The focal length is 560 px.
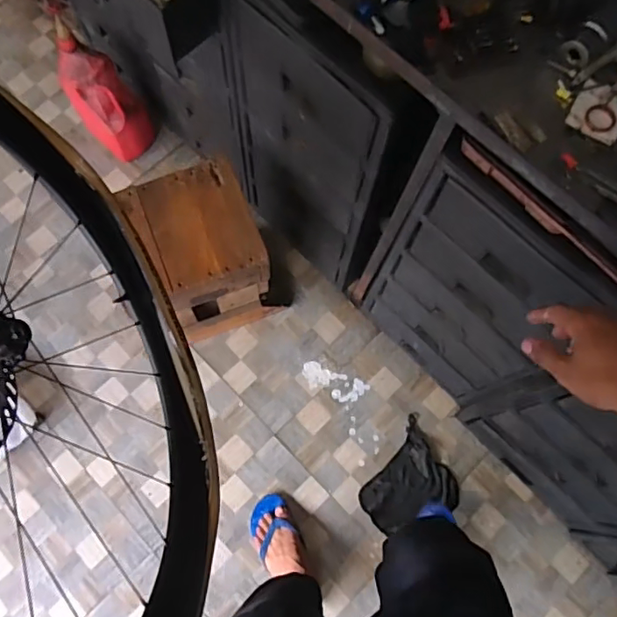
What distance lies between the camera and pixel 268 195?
1.425 meters

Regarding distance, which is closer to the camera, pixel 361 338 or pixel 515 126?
pixel 515 126

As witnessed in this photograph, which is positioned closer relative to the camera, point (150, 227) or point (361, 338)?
point (150, 227)

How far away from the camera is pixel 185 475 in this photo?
24.32 inches

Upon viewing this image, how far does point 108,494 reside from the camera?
52.39 inches

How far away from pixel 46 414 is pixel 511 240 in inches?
45.81

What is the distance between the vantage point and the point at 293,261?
1.526m

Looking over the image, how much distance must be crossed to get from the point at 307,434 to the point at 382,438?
188mm

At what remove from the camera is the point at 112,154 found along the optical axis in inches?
62.97

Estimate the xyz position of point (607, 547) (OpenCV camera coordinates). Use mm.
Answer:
(653, 526, 1260)

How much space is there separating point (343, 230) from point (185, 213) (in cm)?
33.9

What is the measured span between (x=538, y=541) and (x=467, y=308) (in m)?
0.690

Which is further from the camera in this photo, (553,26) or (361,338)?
(361,338)

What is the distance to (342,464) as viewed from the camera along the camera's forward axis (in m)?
1.371

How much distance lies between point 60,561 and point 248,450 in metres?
0.511

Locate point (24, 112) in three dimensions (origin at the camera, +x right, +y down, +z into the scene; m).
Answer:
(-0.319, -0.218, 0.609)

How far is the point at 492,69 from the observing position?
2.265ft

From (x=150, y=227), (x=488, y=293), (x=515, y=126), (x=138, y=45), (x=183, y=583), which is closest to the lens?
(x=183, y=583)

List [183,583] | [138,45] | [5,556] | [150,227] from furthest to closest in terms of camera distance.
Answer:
[138,45] > [5,556] > [150,227] > [183,583]

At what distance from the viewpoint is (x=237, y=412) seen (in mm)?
1400

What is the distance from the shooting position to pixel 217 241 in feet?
3.627

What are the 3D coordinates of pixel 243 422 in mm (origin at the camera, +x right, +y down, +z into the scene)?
(-168, 290, 1395)

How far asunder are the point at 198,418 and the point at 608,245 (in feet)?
1.684
